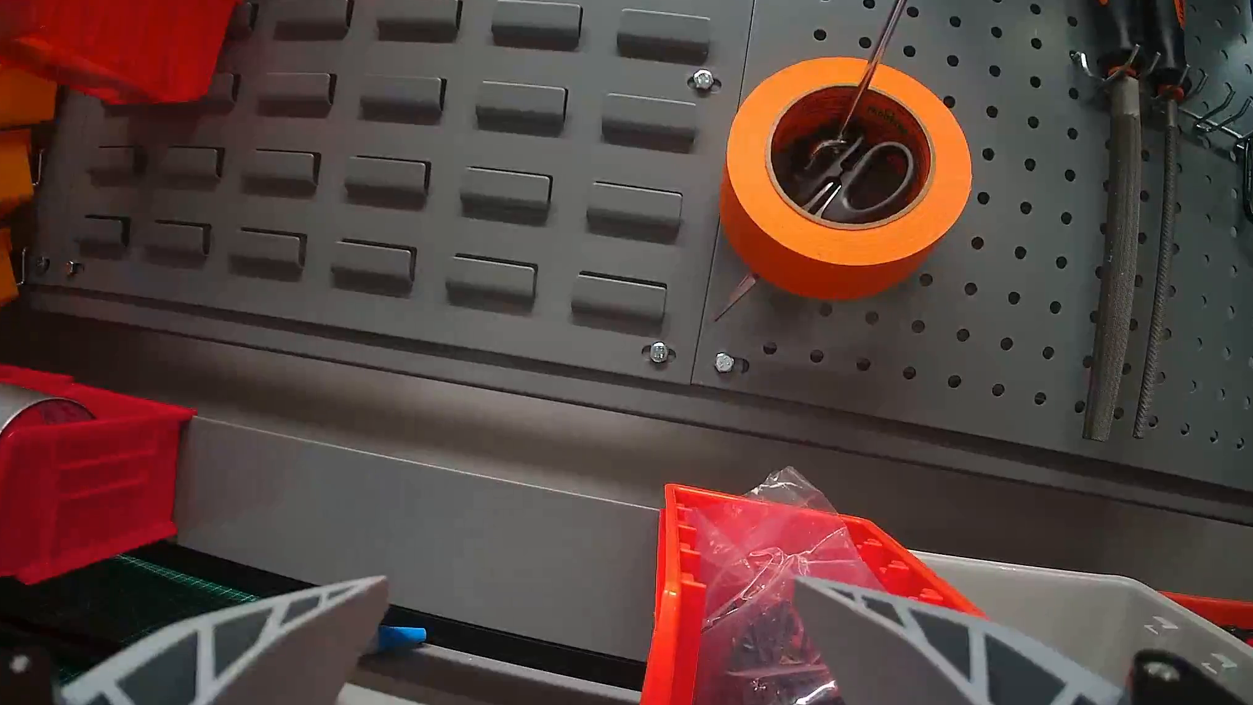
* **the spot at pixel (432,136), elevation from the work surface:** 13.4 inches
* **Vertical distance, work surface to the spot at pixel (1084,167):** 15.0 inches
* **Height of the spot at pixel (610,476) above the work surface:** 5.9 inches
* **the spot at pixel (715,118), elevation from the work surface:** 14.5 inches
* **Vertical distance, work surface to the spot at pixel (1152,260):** 13.3 inches
